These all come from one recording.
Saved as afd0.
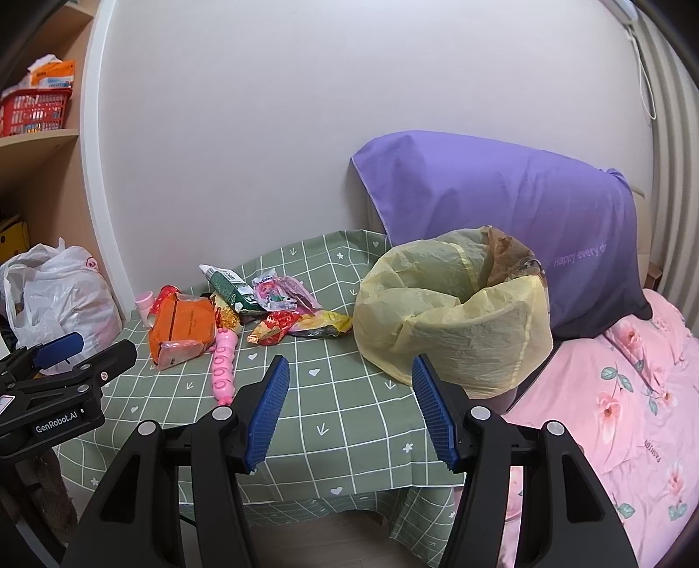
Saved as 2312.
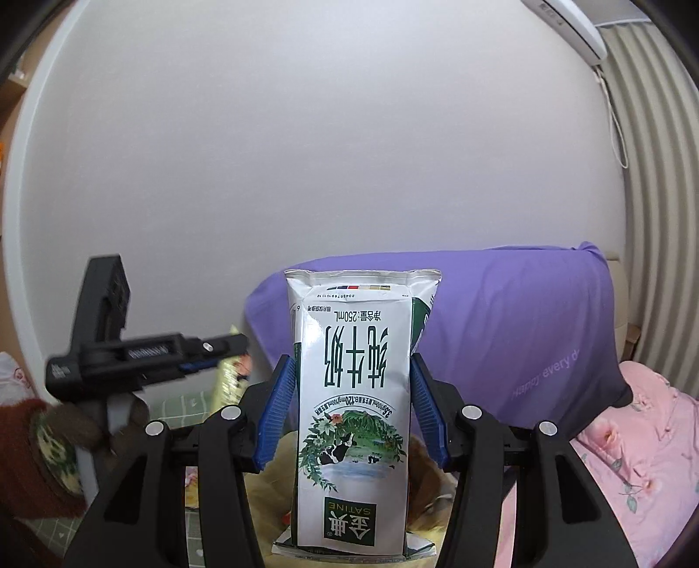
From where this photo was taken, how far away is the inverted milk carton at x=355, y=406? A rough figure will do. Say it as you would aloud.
eleven centimetres
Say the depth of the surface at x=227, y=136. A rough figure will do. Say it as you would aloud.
thirty-six centimetres
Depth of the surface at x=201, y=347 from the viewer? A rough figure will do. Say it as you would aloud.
eighteen centimetres
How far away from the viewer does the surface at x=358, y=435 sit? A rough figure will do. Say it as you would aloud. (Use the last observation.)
ten centimetres
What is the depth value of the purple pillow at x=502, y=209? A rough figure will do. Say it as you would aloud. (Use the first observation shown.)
forty-five centimetres
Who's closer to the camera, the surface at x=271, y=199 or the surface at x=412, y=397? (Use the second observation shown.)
the surface at x=412, y=397
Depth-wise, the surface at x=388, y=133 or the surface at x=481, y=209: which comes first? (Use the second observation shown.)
the surface at x=388, y=133
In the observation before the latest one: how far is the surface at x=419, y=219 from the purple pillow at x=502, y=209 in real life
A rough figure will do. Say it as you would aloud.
seventeen centimetres
